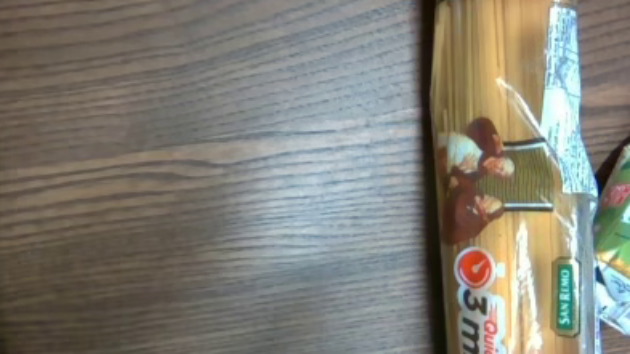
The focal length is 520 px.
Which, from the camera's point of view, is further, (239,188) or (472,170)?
(239,188)

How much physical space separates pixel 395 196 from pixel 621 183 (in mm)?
110

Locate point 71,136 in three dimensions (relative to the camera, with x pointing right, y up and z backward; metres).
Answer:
(-0.123, 0.020, -0.255)

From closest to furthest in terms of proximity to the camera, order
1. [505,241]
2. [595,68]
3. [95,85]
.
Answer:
[505,241] < [95,85] < [595,68]

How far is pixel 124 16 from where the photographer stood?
10.35 inches

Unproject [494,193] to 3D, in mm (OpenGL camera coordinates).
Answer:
(78, -7, -235)

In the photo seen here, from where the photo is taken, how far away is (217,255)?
10.27 inches

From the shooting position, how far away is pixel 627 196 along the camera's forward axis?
25.9 cm

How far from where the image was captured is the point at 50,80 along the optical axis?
25.6 cm

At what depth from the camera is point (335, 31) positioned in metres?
0.28

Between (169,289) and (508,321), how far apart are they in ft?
0.53

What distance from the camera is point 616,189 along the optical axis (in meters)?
0.27

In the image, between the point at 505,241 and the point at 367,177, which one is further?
the point at 367,177

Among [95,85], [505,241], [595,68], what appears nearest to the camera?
[505,241]

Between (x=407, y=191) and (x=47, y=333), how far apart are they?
198 mm

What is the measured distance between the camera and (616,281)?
0.24 m

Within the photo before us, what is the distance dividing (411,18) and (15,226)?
22.9 centimetres

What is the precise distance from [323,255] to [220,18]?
13.2cm

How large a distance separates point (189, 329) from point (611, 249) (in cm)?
20.2

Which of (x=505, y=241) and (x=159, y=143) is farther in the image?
(x=159, y=143)

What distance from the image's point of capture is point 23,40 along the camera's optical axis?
25.6 centimetres

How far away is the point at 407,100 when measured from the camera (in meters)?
0.28

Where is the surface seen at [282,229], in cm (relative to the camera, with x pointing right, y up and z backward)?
(-1.7, -2.7, -26.6)
